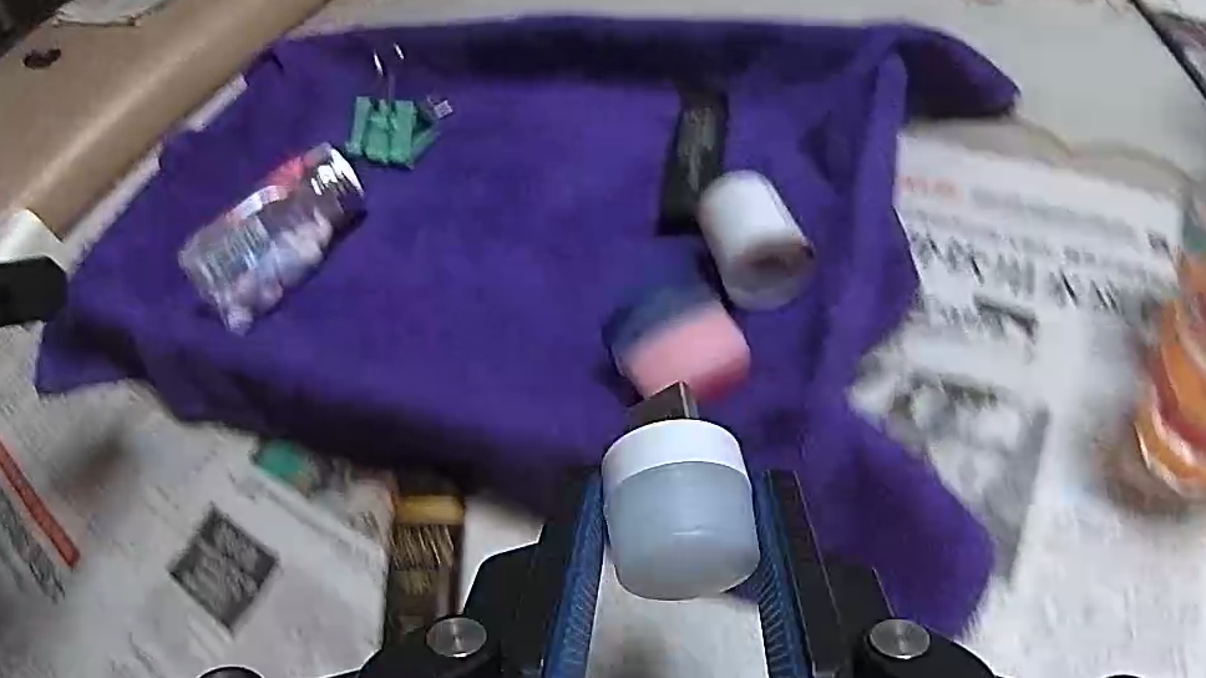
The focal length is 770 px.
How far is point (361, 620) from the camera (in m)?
0.189
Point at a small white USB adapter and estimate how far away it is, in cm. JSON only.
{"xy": [677, 509], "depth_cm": 10.7}
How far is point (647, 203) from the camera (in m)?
0.283
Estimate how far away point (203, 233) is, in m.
0.257
